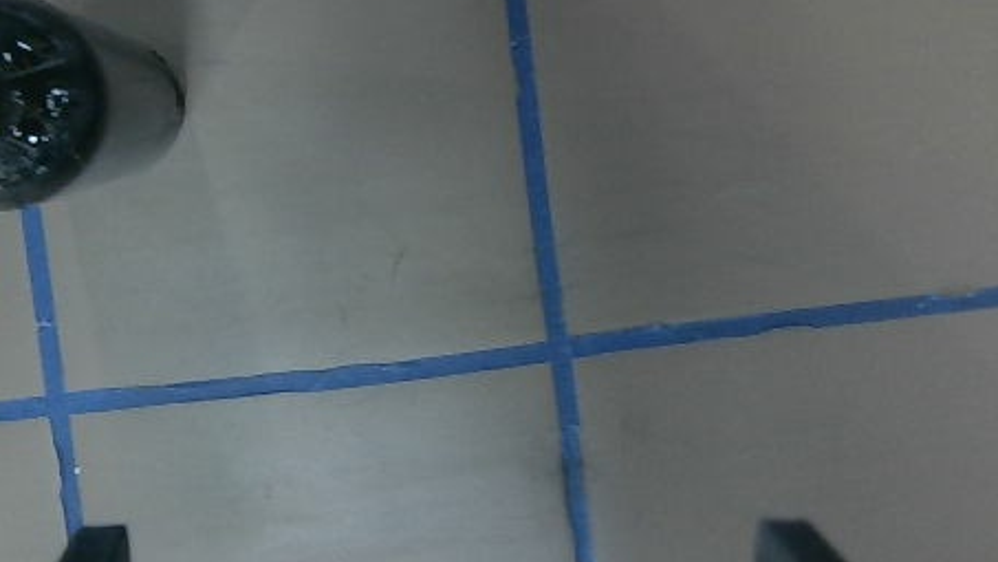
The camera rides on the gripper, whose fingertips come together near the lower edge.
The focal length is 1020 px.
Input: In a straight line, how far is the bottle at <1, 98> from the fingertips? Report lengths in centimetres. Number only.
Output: 20
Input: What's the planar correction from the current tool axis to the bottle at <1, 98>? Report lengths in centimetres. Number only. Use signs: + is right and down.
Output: (-12, -7)
